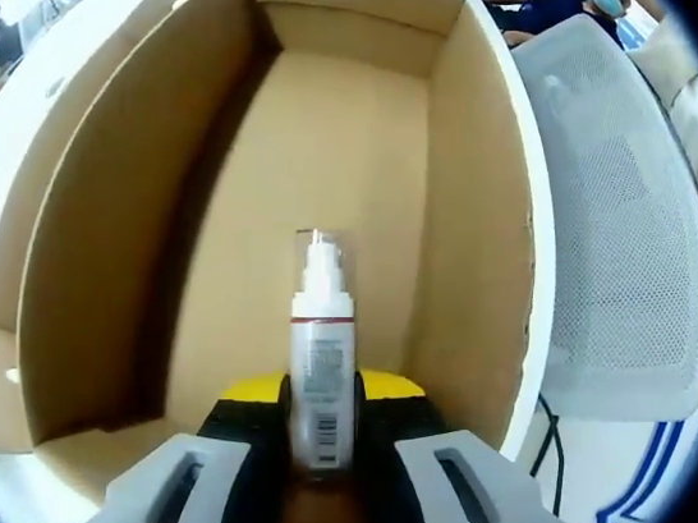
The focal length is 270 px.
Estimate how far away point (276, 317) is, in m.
0.13
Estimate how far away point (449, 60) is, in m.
0.13
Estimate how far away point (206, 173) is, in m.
0.15
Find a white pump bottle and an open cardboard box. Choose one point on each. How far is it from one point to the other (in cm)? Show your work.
White pump bottle: pixel (322, 358), depth ≈ 10.4 cm
Open cardboard box: pixel (96, 218), depth ≈ 8.0 cm
Gap in the image plane ≈ 10.8 cm
Depth gap = 10.4 − 8.0 = 2.4 cm
Straight-line distance = √(gap in the image plane² + depth gap²) = √(10.8² + 2.4²) = 11.1 cm
